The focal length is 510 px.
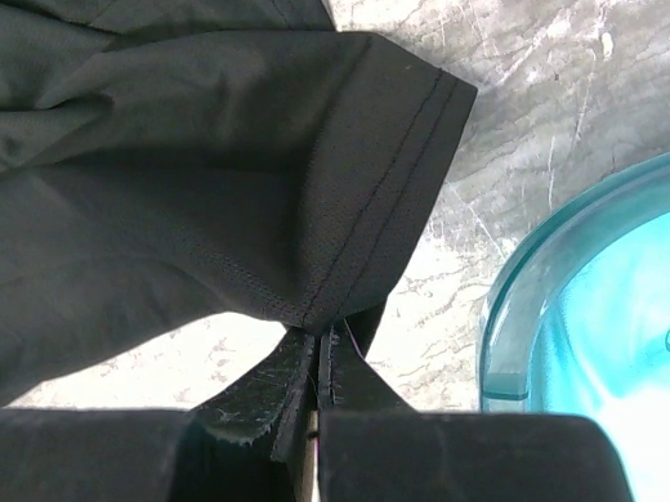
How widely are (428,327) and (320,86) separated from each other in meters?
0.133

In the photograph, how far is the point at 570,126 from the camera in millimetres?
214

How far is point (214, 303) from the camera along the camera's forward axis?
28.5 cm

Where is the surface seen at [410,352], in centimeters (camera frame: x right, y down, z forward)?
(4.1, 5.5, 27.6)

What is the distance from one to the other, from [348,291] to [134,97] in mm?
159

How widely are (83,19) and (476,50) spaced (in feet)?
0.596

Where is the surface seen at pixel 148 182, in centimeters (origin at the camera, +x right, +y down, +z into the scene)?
(-9.4, -3.5, 25.8)

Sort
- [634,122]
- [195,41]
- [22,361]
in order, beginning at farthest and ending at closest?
[22,361] → [195,41] → [634,122]

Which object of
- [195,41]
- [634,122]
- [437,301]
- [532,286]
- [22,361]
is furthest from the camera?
[22,361]

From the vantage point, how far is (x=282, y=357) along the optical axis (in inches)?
4.20

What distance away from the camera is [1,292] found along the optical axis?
314 millimetres

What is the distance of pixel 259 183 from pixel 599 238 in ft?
0.503

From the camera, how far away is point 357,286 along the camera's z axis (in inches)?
6.42

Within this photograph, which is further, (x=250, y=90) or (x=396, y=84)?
(x=250, y=90)

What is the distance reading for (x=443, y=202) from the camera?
240 millimetres

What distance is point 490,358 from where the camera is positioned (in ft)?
0.560

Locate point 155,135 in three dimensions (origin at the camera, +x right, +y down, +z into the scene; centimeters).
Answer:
(-9.0, -5.7, 25.4)

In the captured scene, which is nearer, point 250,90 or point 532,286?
point 532,286

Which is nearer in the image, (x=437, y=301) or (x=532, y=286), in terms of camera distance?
(x=532, y=286)

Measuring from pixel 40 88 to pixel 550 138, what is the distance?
24.6 centimetres

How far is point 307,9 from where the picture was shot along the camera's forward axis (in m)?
0.219

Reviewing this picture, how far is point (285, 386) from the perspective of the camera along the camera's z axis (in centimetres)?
9.0

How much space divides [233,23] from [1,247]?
191 mm
